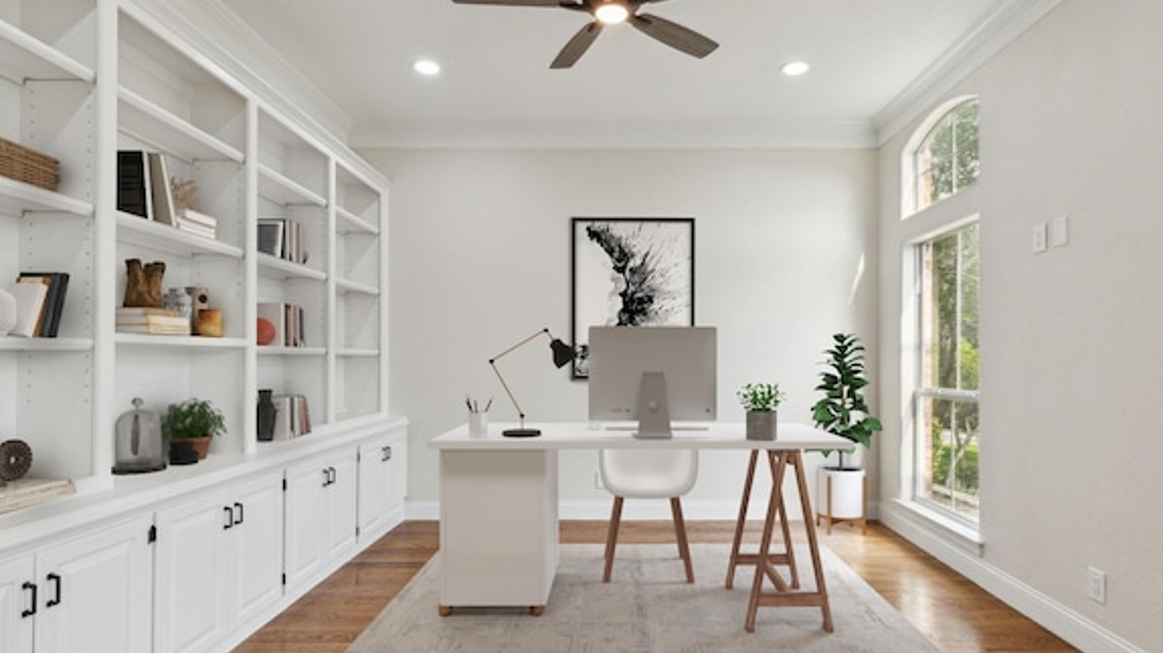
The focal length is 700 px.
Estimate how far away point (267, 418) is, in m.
3.40
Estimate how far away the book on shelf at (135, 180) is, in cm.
244.1
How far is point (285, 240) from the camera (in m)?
3.55
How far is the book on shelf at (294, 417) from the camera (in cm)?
344.4
